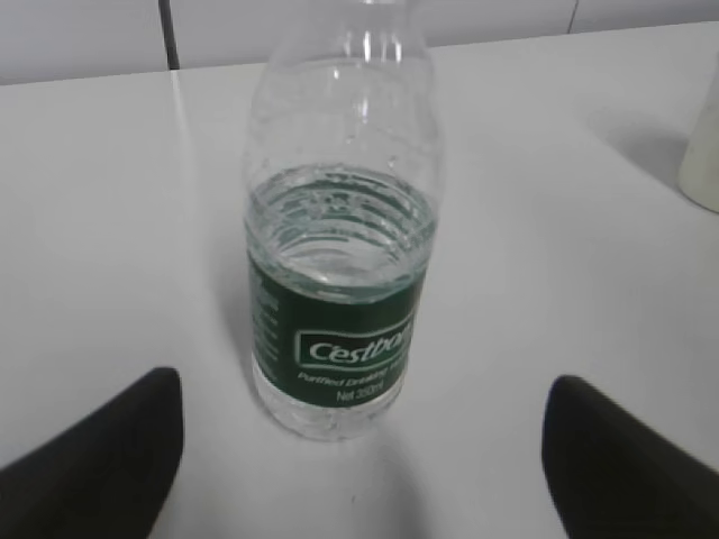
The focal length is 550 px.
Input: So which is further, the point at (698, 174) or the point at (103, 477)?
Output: The point at (698, 174).
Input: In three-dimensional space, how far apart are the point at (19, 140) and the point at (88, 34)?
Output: About 4.3 inches.
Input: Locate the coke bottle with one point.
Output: No coke bottle in view, so I can't say.
